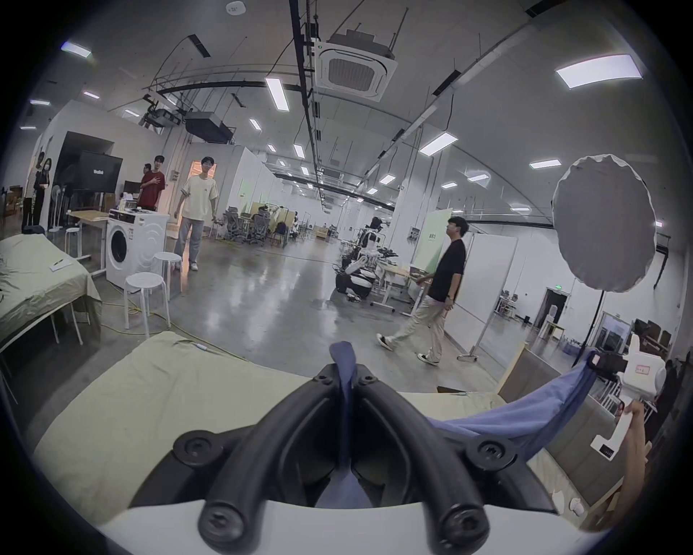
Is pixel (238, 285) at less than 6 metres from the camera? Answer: Yes
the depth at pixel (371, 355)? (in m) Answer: Roughly 2.090 metres
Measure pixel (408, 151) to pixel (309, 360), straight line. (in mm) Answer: Roughly 6592 millimetres
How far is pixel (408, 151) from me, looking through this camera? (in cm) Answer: Roughly 560.7 centimetres
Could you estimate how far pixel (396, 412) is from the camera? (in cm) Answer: Roughly 6.4 centimetres
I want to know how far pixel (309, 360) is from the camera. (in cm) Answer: Roughly 173.2 centimetres
